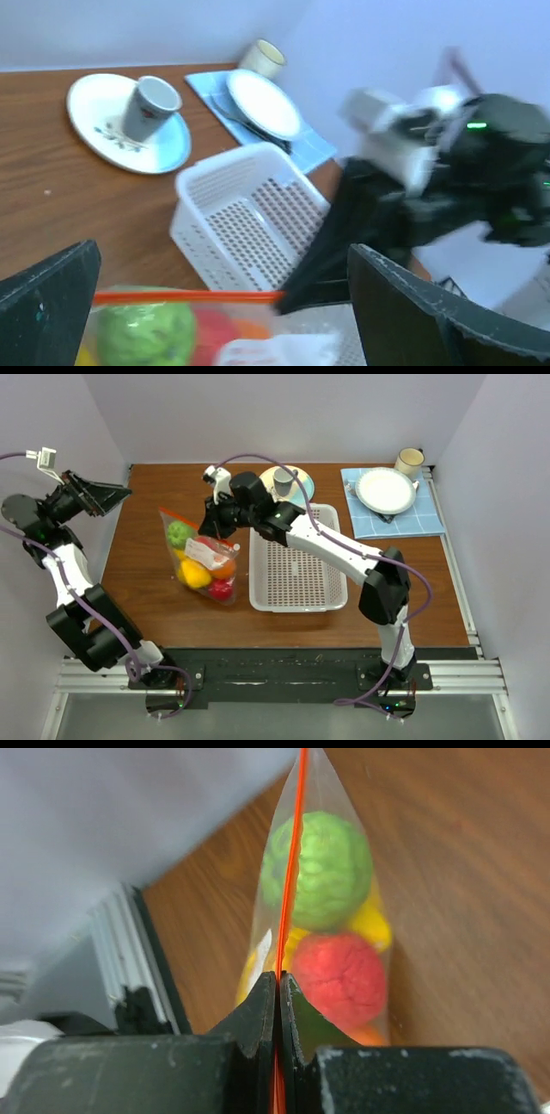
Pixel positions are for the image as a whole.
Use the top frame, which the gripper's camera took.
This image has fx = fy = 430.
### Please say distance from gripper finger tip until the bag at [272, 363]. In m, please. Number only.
0.229

